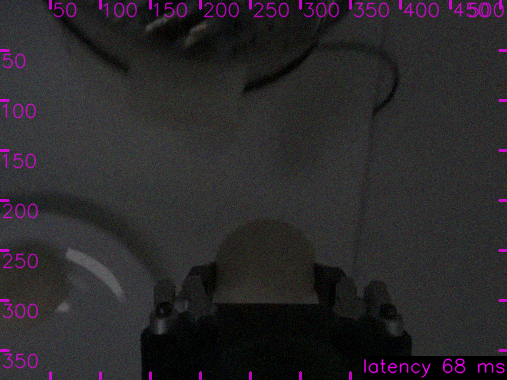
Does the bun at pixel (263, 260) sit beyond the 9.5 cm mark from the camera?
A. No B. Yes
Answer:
B
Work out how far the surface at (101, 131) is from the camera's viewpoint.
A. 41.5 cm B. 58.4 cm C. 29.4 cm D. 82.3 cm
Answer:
A
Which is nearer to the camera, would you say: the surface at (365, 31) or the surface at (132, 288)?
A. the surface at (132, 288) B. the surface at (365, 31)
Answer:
A
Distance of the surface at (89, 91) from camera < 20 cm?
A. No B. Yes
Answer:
A
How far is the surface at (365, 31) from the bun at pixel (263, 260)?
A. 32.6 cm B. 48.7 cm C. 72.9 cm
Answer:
B
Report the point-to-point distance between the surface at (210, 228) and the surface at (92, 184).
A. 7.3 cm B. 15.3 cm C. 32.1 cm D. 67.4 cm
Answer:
B
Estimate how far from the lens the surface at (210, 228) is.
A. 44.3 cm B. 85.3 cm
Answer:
A
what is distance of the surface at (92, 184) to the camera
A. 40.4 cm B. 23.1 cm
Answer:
A
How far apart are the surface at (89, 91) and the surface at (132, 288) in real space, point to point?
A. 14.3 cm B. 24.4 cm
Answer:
B
